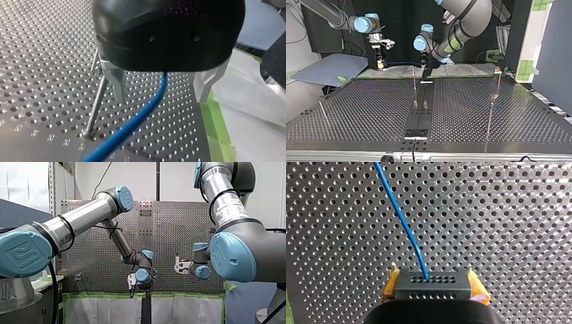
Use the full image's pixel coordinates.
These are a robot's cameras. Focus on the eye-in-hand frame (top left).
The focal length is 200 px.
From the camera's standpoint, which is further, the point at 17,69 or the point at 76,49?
the point at 76,49

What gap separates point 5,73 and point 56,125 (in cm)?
12.1

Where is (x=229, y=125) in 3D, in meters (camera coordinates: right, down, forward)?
(0.169, 0.077, 0.411)

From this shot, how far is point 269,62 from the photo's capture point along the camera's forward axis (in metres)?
0.780

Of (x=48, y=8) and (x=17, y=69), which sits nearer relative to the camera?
(x=17, y=69)

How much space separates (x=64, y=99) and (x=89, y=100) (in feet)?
0.125

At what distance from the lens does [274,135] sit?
449 mm

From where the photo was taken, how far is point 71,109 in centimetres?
30.2

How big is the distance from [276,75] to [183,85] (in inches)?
18.51

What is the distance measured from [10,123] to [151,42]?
246mm

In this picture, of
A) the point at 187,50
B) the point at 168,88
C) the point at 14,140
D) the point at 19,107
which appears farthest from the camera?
the point at 168,88

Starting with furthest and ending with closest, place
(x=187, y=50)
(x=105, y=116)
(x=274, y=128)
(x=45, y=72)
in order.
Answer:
1. (x=274, y=128)
2. (x=45, y=72)
3. (x=105, y=116)
4. (x=187, y=50)

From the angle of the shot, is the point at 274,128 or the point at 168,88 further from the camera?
the point at 274,128

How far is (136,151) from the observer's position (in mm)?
287

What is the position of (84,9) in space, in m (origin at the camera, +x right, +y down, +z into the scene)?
(-0.172, -0.219, 0.582)

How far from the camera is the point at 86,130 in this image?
0.277 meters

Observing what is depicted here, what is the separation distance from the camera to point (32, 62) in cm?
34.5

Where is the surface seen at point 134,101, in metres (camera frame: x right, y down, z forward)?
(-0.019, 0.025, 0.363)

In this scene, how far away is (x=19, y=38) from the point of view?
0.380 m

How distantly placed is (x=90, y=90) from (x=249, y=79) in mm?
549

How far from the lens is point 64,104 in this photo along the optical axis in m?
0.304

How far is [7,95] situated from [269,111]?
1.877 feet

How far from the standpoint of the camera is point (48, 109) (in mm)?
289
